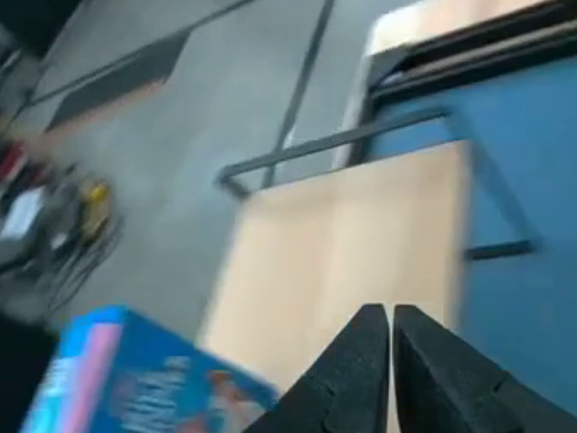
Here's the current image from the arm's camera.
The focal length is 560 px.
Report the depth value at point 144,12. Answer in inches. 169.3 inches.
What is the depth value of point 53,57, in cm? 519.0 centimetres.
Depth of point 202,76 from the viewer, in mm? 3110 millimetres.
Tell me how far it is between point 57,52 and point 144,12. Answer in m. 1.365 metres.
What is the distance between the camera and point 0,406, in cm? 227.6 centimetres.
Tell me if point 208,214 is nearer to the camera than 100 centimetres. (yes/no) No.
